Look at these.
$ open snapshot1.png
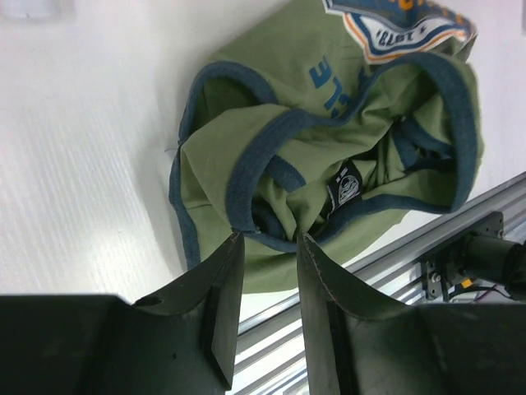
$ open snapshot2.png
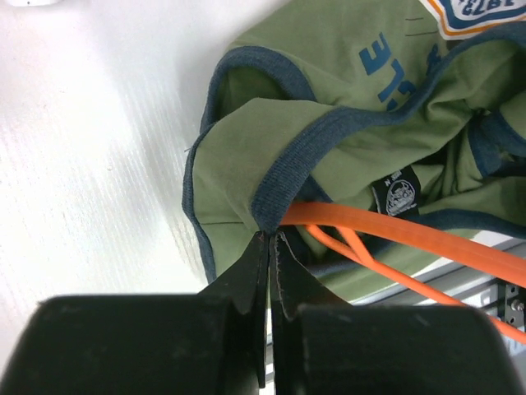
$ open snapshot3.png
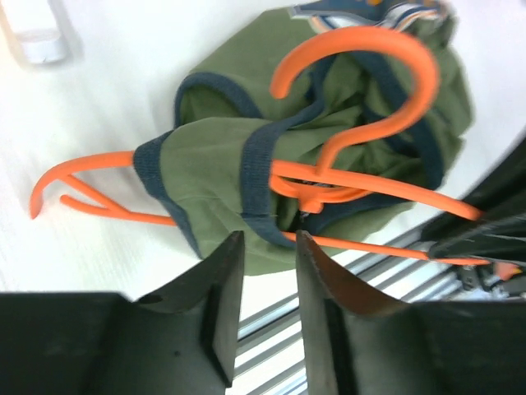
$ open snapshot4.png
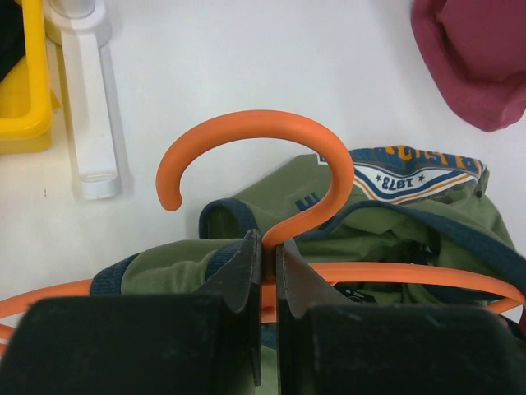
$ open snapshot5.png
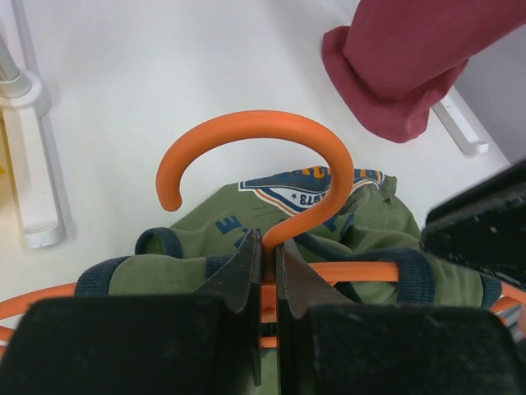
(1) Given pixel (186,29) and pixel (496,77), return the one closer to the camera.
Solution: Going with pixel (186,29).
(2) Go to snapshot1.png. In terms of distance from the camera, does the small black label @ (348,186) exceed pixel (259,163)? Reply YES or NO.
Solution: YES
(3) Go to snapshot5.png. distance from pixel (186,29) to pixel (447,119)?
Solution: Estimated: 46.3 centimetres.
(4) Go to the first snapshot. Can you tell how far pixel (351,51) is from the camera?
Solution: Depth: 27.4 centimetres.
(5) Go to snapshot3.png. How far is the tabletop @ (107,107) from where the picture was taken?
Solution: 26.1 centimetres from the camera.
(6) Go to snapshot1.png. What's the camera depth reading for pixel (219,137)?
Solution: Estimated at 20.0 centimetres.
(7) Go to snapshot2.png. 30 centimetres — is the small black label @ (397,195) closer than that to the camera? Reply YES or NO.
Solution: YES
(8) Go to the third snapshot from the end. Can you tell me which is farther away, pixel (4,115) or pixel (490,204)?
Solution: Pixel (4,115) lies farther out.
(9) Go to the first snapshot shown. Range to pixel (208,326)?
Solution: 6.5 centimetres from the camera.
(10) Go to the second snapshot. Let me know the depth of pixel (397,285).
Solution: Somewhere near 30.3 centimetres.
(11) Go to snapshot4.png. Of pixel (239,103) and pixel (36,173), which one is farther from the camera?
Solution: Pixel (239,103) is farther.
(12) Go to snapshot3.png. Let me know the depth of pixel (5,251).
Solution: 23.7 centimetres or so.
